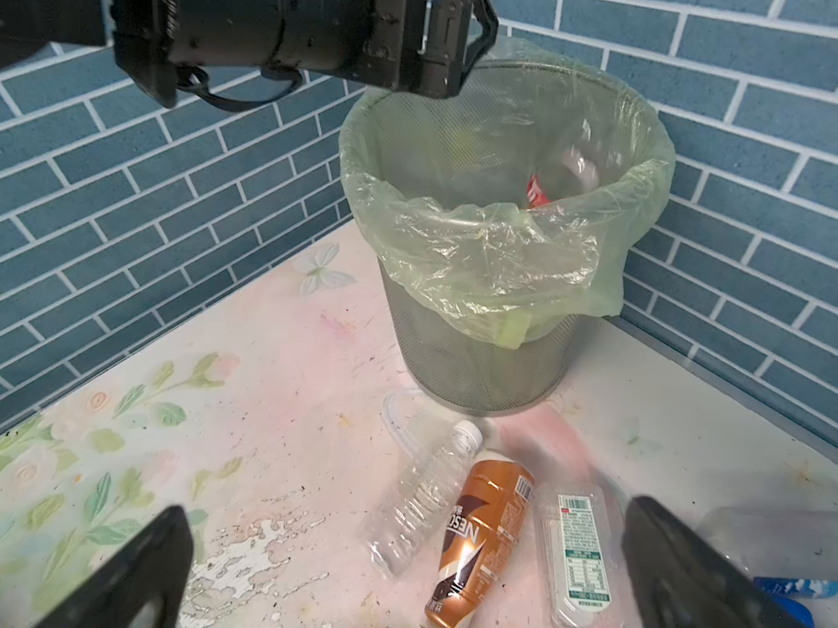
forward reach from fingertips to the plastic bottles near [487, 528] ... 18.0 cm
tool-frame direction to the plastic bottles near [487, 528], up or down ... down
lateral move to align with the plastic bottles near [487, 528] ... 7.5 cm to the right
